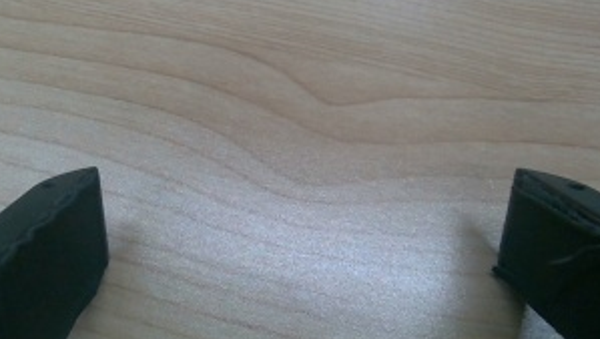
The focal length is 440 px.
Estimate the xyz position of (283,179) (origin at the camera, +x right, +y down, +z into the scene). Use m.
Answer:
(-0.004, 0.002, 0.110)

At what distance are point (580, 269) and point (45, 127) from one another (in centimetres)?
12.2

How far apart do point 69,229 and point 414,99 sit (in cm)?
9.3

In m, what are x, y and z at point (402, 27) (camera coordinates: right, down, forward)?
(0.031, -0.043, 0.135)

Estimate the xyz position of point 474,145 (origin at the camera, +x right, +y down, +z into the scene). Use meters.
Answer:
(0.045, -0.006, 0.118)

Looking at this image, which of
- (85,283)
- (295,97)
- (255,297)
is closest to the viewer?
(85,283)

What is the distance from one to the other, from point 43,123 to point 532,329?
0.426 ft

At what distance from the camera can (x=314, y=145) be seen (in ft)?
0.377

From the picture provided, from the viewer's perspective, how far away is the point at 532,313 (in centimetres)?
10.1

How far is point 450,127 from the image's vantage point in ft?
0.394

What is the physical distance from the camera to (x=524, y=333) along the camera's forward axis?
0.326ft

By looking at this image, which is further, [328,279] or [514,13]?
[514,13]

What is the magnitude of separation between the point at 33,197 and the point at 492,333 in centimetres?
9.7

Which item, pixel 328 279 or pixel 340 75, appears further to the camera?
pixel 340 75

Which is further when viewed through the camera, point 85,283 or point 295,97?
point 295,97

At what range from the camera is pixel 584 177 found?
0.117 m

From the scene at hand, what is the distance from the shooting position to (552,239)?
77 millimetres

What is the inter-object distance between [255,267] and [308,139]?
3.6 centimetres

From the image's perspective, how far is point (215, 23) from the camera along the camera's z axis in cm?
13.1

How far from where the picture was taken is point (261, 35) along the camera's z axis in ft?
0.427

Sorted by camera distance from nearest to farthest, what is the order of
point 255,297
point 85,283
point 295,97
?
point 85,283 < point 255,297 < point 295,97

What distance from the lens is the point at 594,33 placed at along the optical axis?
139mm

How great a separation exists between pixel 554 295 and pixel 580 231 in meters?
0.014
